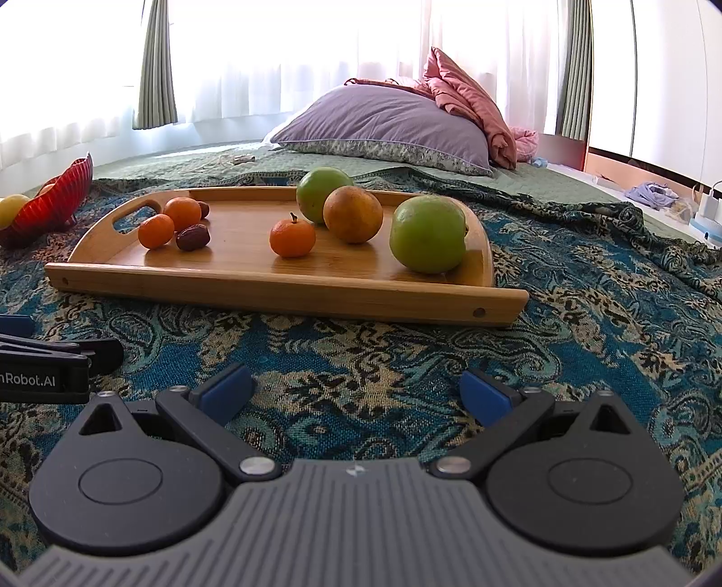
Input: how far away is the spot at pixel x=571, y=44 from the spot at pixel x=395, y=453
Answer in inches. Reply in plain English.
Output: 77.7 inches or so.
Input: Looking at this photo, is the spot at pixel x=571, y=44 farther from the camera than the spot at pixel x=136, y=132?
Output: nope
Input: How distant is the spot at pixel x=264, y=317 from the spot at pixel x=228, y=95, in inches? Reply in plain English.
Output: Straight line: 68.3 inches.
